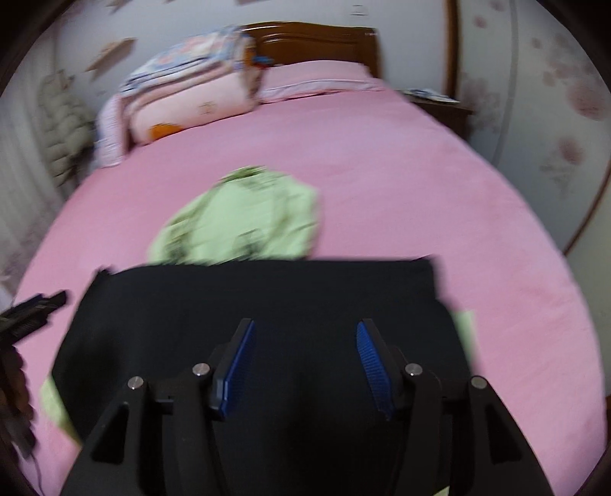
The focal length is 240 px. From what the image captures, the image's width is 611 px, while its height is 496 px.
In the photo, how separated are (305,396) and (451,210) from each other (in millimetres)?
344

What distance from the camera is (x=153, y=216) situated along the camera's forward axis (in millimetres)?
411

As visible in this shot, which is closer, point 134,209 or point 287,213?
point 287,213

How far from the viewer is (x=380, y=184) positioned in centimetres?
38.0

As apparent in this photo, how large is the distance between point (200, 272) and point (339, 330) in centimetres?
16.8

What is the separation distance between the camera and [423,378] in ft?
0.223

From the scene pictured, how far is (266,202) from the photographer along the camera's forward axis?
0.320m

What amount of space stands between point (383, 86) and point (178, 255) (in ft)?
4.398

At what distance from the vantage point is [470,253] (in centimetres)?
26.6

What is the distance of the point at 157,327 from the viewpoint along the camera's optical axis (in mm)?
206

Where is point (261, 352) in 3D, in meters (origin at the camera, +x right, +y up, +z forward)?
(-0.040, -0.076, 0.188)

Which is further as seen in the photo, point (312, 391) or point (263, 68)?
point (263, 68)

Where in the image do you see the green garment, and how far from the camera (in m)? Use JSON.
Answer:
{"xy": [248, 221], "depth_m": 0.298}

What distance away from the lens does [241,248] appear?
0.276 meters

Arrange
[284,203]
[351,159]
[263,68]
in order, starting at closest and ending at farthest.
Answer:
[284,203], [351,159], [263,68]

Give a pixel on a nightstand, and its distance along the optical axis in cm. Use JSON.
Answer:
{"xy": [441, 107], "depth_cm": 94.8}

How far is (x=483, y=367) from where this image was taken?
0.171m

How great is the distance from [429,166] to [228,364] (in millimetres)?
502

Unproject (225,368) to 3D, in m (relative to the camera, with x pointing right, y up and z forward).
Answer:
(-0.030, -0.039, 0.076)

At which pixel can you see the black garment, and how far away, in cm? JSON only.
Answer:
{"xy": [267, 293], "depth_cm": 22.9}
